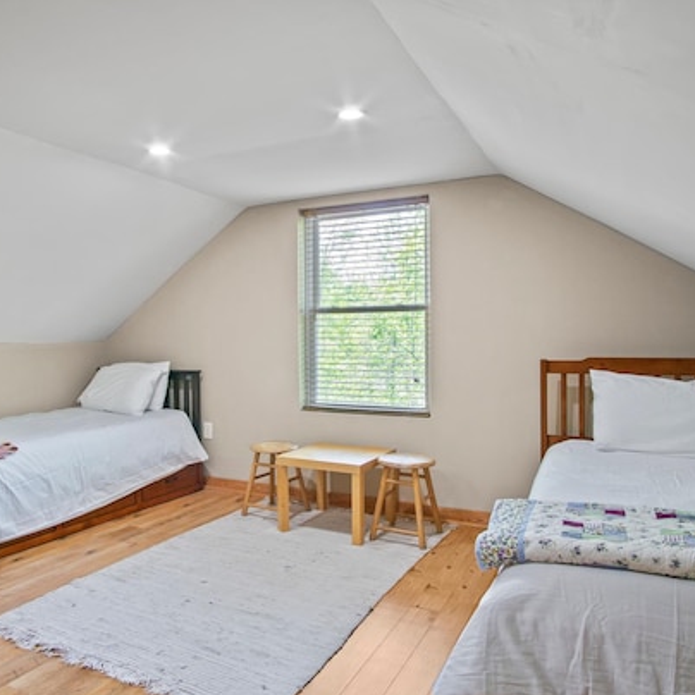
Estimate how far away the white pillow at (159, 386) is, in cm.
463.3
